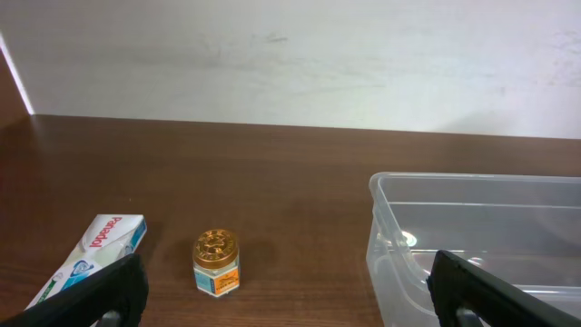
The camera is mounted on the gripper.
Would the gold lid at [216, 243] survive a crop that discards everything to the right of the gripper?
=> yes
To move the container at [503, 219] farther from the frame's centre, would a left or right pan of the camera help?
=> left
